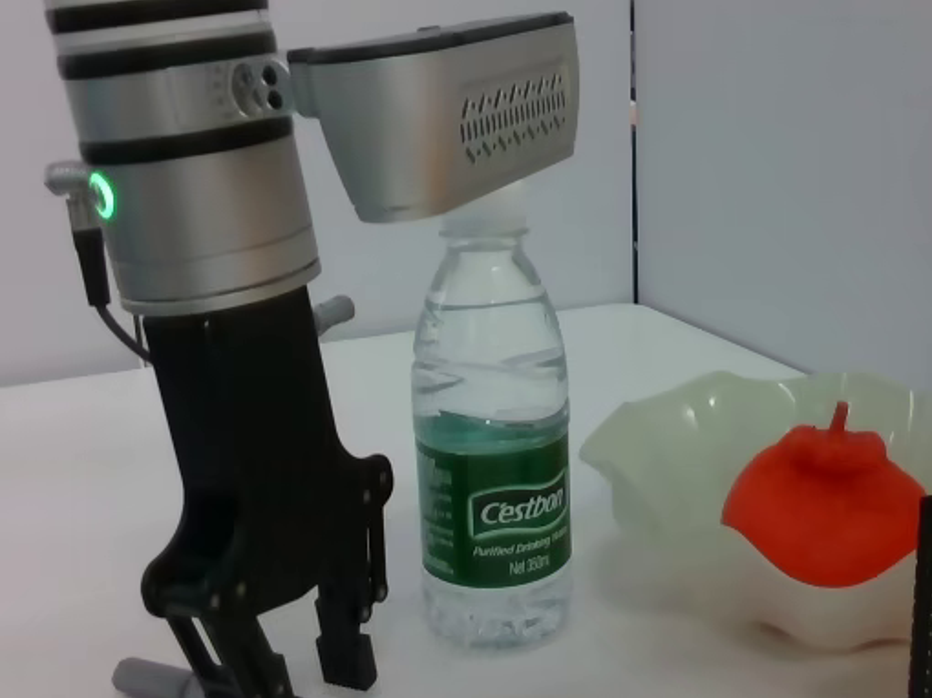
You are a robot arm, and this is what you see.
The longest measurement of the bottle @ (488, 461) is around 159 mm.
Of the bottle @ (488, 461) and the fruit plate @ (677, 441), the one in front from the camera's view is the bottle.
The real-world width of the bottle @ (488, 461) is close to 57 mm.
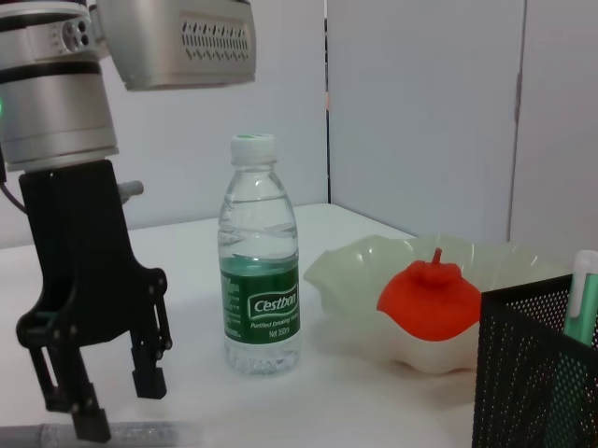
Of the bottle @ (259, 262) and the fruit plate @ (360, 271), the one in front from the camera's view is the bottle.
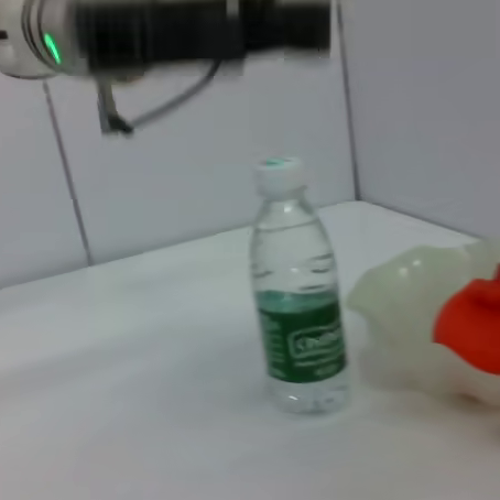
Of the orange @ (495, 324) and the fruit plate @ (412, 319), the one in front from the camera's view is the orange.
